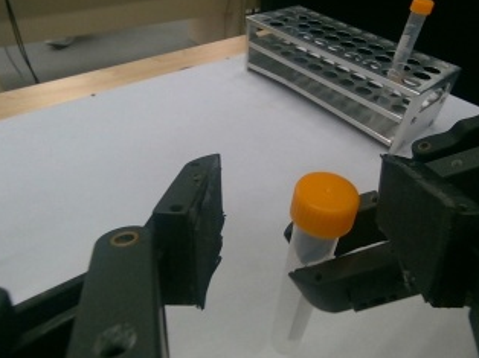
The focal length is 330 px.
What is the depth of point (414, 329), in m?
0.215
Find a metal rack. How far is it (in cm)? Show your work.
Location: (286, 52)
Endpoints: (249, 42), (437, 114)
Span in the image = √((437 - 249)² + (114 - 42)²) = 201 px
Actual span ≈ 25.0 cm
Distance from the camera = focal length · actual span / span in the image = 330 · 25.0 / 201 = 41.0 cm
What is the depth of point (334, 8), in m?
1.180
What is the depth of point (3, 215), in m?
0.255
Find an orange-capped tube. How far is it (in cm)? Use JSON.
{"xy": [324, 209], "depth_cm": 10.0}
